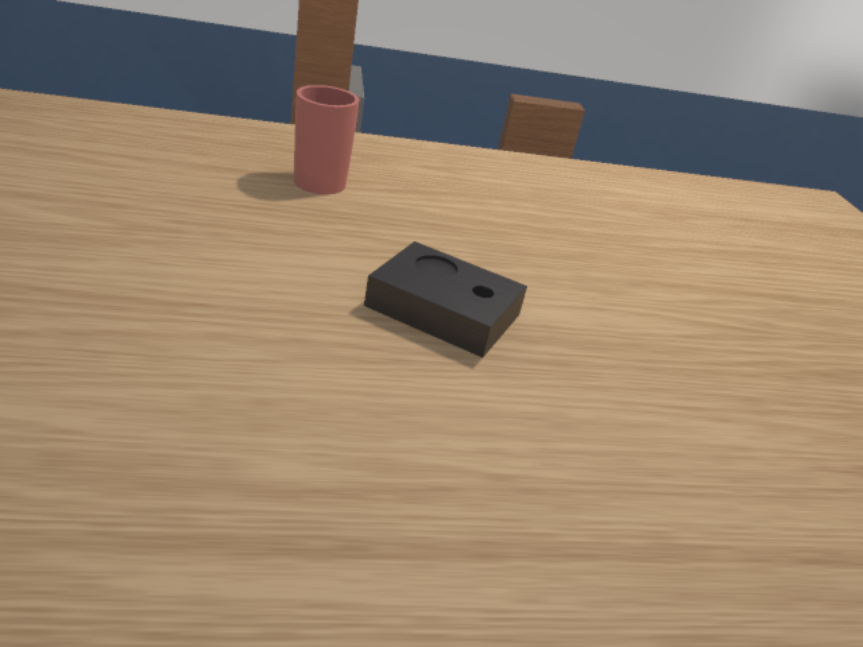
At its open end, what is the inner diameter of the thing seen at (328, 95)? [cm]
around 6.5 centimeters

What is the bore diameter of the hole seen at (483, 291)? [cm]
around 2.2 centimeters

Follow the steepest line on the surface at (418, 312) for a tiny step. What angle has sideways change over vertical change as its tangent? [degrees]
around 0 degrees

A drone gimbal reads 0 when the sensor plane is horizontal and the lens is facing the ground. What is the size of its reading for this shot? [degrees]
around 57 degrees

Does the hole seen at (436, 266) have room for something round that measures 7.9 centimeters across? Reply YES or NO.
NO

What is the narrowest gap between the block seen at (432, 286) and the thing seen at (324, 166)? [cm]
around 18.7 centimeters

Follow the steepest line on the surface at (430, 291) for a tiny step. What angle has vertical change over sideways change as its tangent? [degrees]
around 0 degrees

